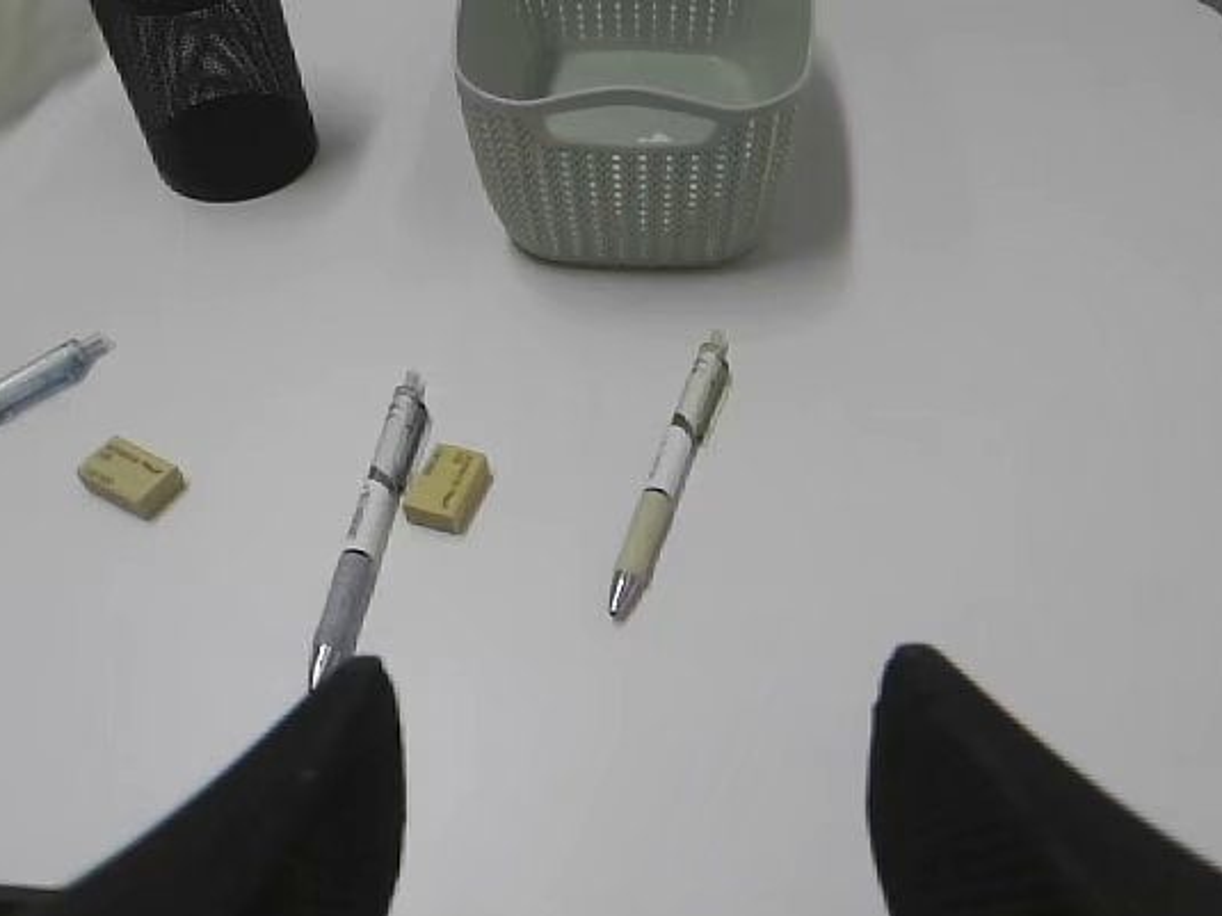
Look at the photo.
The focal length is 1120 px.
Measured across, the eraser at pixel (444, 501) comes to 0.9 inches.
The distance between the lens and the basket at pixel (631, 124) is 18.4 inches.
The range from the camera to the eraser at pixel (444, 501) is 16.1 inches.
